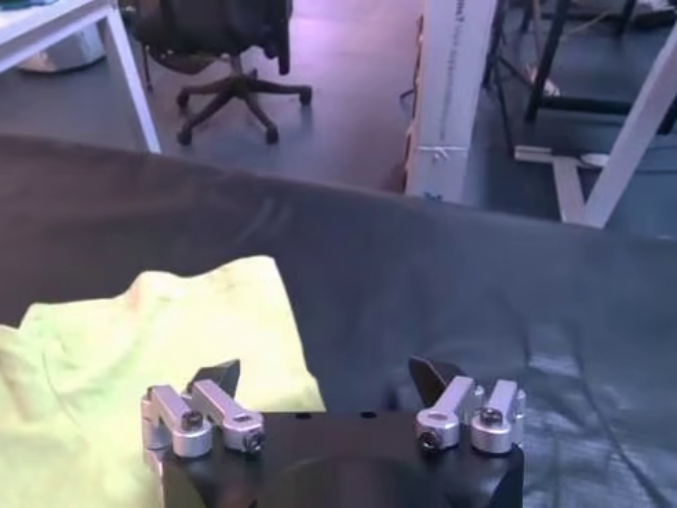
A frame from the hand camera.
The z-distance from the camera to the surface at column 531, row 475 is 8.5 in.
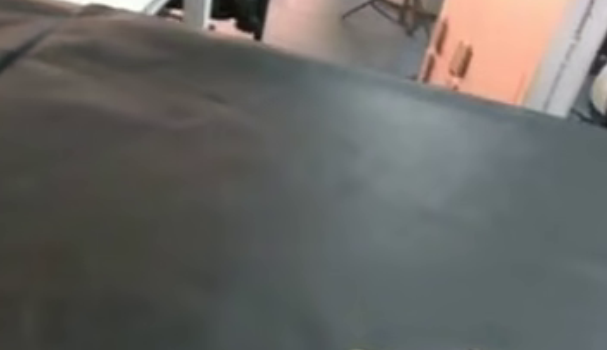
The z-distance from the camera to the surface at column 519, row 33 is 48.4 in.
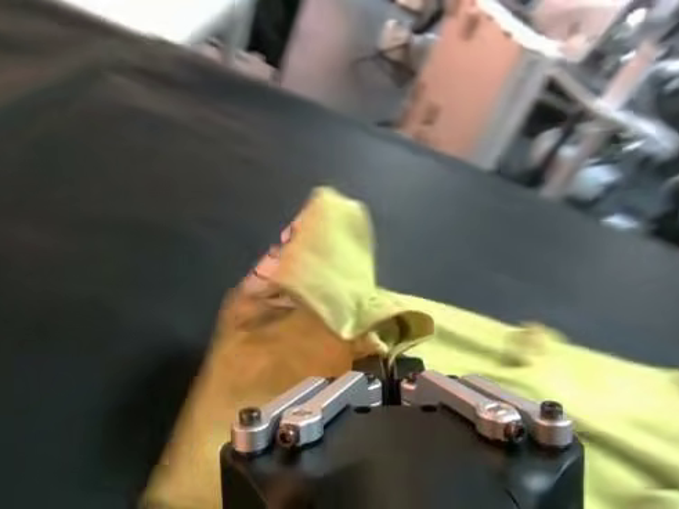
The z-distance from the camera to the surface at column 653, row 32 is 94.4 in.
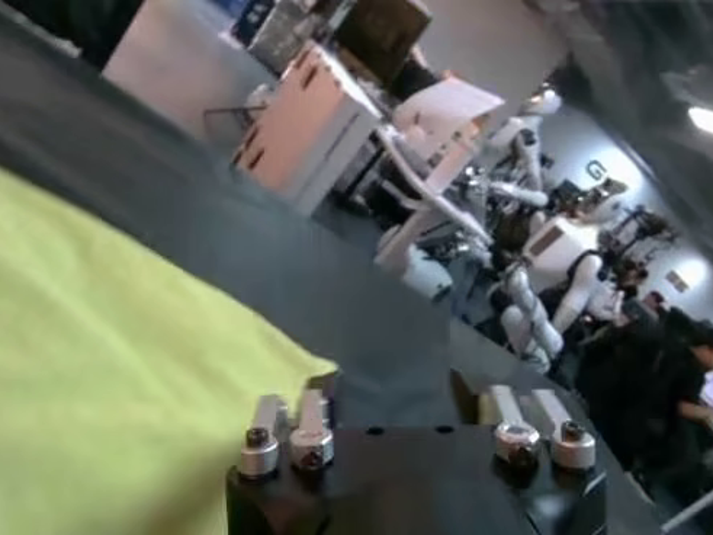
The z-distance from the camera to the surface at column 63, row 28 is 59.2 in.
